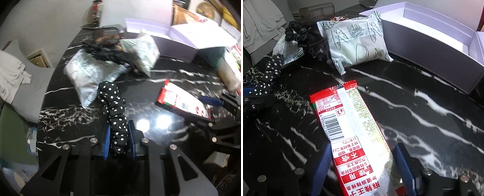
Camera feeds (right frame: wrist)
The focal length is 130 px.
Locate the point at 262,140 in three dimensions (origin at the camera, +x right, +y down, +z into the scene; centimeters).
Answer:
(-12.6, 4.9, 12.6)

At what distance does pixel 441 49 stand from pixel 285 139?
233mm

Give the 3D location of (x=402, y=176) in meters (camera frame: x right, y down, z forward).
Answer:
(0.028, 0.055, 0.080)

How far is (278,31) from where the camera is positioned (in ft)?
2.258

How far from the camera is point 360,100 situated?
149 millimetres

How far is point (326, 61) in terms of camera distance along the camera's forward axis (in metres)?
0.211

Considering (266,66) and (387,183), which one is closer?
(387,183)

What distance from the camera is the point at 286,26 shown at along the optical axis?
72.5 centimetres

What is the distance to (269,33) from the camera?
63.9 centimetres

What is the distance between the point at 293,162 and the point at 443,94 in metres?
0.208

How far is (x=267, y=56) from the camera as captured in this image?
0.246 metres

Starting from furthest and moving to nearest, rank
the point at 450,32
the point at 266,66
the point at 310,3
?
the point at 310,3
the point at 450,32
the point at 266,66

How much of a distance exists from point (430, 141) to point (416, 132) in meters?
0.019

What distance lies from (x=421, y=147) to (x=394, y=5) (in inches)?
12.85

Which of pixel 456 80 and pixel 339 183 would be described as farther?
pixel 456 80

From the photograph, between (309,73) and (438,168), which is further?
(309,73)

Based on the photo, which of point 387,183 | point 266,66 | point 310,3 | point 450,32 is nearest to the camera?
point 387,183

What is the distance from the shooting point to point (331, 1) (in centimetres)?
67.1

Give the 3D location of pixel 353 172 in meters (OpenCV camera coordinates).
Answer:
(-0.008, 0.062, 0.100)

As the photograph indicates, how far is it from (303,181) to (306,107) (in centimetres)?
10.7

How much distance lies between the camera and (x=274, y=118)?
0.477 ft

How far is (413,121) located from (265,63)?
302mm

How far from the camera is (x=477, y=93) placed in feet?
0.564
